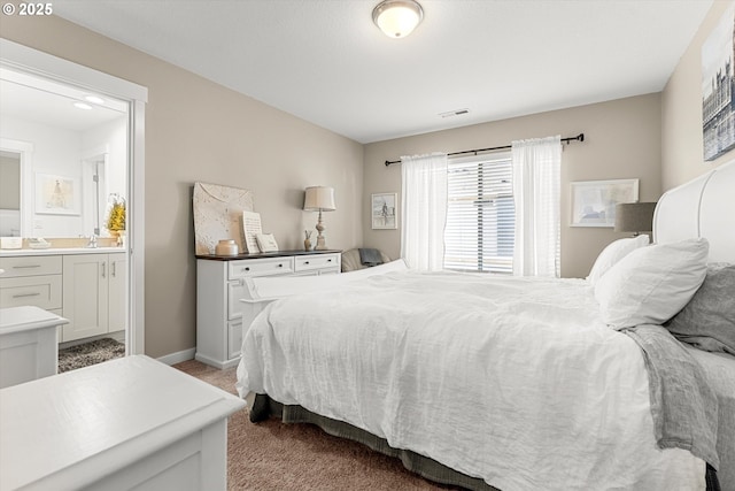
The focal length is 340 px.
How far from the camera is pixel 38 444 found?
49cm

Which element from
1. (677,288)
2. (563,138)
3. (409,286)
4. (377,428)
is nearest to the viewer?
(677,288)

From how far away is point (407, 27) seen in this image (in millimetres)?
2172

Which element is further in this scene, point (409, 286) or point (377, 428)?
point (409, 286)

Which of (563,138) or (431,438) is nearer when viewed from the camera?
(431,438)

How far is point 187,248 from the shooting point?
10.0ft

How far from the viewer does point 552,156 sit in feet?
12.4

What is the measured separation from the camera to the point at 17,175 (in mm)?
3920

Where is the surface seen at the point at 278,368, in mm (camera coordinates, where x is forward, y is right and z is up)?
(1841, -477, -659)

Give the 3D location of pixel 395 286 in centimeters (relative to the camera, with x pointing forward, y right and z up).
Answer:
(238, 20, -29)

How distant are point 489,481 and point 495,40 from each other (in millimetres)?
2723

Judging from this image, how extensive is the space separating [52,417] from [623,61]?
3.88 meters

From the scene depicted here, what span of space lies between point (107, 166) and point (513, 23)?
4627mm

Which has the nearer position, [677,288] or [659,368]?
[659,368]

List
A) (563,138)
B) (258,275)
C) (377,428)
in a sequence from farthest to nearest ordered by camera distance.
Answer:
(563,138) > (258,275) > (377,428)

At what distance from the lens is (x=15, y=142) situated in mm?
3871

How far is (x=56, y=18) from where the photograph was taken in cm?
226

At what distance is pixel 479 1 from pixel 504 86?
4.42ft

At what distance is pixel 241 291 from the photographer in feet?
9.80

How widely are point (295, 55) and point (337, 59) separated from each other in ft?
1.08

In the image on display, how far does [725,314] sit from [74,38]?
380 cm

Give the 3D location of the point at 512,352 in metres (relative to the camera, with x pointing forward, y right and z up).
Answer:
(1.27, 0.54, -0.40)

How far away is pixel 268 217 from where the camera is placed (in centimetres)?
383
